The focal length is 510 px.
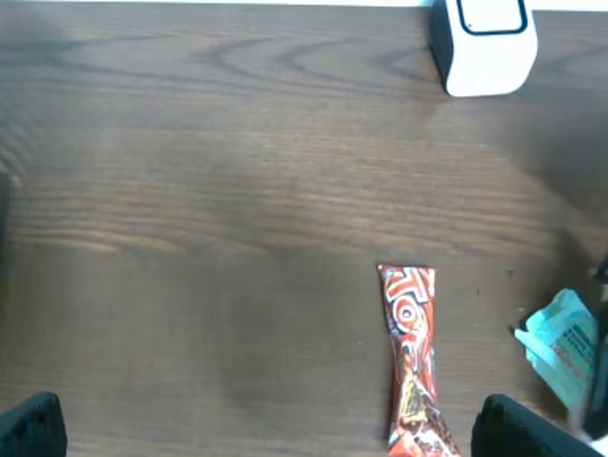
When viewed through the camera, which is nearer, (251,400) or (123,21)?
(251,400)

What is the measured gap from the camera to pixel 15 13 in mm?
598

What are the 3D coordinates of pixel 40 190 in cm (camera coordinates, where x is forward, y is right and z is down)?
(47.1, -25.1, -3.6)

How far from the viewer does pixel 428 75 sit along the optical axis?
1.936 ft

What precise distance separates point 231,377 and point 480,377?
0.20 metres

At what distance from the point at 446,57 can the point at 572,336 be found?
308 mm

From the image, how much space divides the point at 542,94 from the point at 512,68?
0.196 ft

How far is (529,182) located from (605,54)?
23.2cm

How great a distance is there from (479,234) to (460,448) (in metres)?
0.19

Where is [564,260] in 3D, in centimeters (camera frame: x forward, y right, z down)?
(47.9, 23.4, 2.9)

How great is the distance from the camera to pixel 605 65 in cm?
61.8

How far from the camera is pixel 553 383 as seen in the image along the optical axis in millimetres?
417

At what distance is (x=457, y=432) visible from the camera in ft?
1.29

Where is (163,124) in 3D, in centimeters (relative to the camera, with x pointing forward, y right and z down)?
(52.5, -14.6, -10.8)

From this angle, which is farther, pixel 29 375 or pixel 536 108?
pixel 536 108

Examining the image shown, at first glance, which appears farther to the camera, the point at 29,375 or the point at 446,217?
the point at 446,217

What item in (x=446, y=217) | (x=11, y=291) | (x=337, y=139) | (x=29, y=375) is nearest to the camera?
(x=29, y=375)

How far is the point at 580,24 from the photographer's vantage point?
2.148 ft

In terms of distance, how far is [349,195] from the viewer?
0.50m

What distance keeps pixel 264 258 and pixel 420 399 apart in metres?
0.17

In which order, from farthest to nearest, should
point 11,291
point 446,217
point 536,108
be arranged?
point 536,108
point 446,217
point 11,291

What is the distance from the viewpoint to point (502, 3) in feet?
1.77

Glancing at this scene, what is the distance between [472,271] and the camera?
0.47 meters
